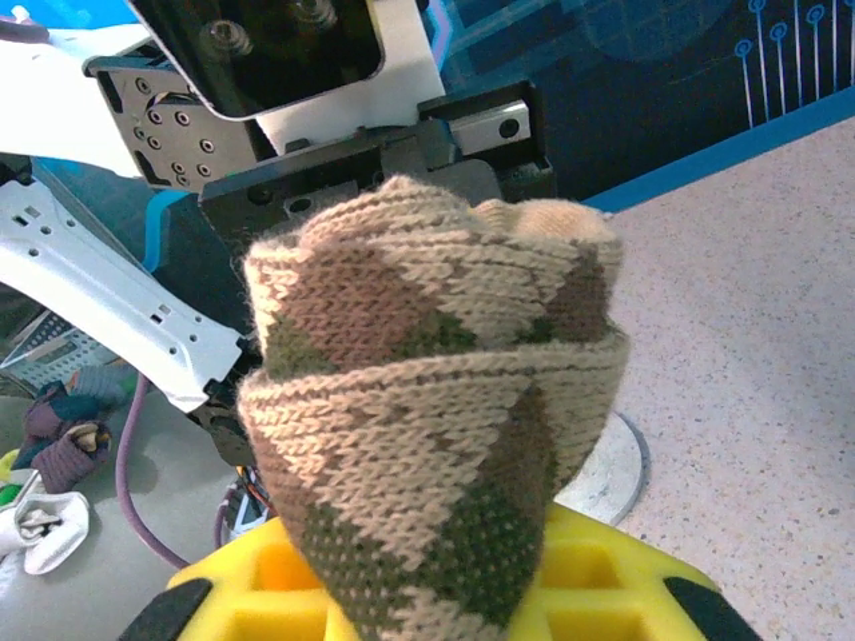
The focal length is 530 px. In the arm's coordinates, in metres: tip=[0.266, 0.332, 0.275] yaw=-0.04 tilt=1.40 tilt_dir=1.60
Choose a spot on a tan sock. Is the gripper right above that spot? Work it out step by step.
Tan sock: pixel (429, 401)
Where the gripper would land: (437, 520)
Gap right in the picture: about 0.018 m
Gap up in the picture: about -0.014 m, after correcting for the viewing angle (in raw pixels, the point is above the landing spot)
Picture right, in the arm's axes = (cos(yaw), sin(yaw)) = (cos(-0.04), sin(-0.04)) = (0.999, -0.040)
Picture up, in the arm's axes = (-sin(yaw), cos(yaw)) = (0.040, 0.999)
Move = gap right * picture right + gap up * picture up = 0.018 * (0.999, -0.040) + (-0.014) * (0.040, 0.999) = (0.017, -0.015) m
Goal = tip + move = (0.266, 0.332) + (0.017, -0.015) = (0.283, 0.317) m
Distance to move = sqrt(0.017^2 + (-0.015)^2) = 0.023 m
Lined up (within 0.02 m)? 0.023 >= 0.02, so no
